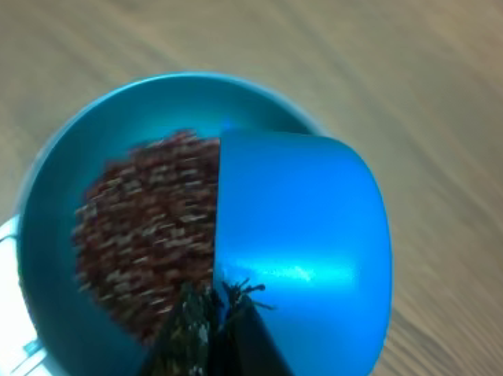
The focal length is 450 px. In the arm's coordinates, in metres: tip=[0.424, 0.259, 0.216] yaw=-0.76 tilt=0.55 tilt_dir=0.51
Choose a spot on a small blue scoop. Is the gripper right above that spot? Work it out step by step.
Small blue scoop: pixel (305, 255)
Spot straight below the gripper: (175, 239)
Gap right in the image ≈ 0.021 m
Gap up in the image ≈ 0.011 m (as if seen from straight overhead; perspective puts the point's pixel below the landing spot)
Image right, in the arm's axes = (cos(yaw), sin(yaw)) = (cos(-0.76), sin(-0.76)) = (0.725, -0.689)
Image up, in the arm's axes = (-sin(yaw), cos(yaw)) = (0.689, 0.725)
Move = gap right * image right + gap up * image up = 0.021 * (0.725, -0.689) + 0.011 * (0.689, 0.725) = (0.023, -0.006) m
Target = tip + move = (0.424, 0.259) + (0.023, -0.006) = (0.447, 0.253) m
Length of the move = sqrt(0.023^2 + (-0.006)^2) = 0.024 m
Lined up (within 0.02 m)? 0.024 >= 0.02, so no
